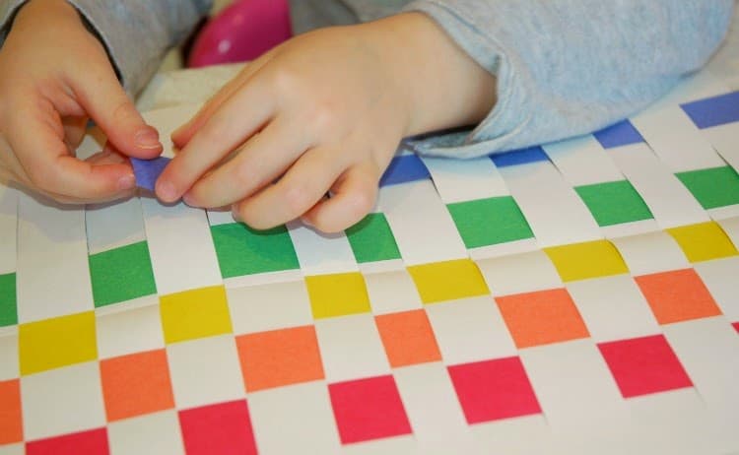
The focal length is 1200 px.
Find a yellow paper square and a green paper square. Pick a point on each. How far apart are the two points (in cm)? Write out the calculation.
Yellow paper square: at (448, 281), depth: about 37.2 cm
Green paper square: at (252, 249), depth: about 38.3 cm
Offset in the image plane: about 6.2 cm
Depth offset = 38.3 - 37.2 = 1.1 cm
Total distance = sqrt(offset in the image plane^2 + depth offset^2) = sqrt(6.2^2 + 1.1^2) = 6.3 cm
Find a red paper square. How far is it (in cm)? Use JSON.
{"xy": [644, 365], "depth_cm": 35.0}
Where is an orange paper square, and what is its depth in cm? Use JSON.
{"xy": [542, 317], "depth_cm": 36.2}
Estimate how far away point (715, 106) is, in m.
0.446
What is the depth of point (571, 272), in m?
0.376
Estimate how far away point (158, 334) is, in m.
0.356
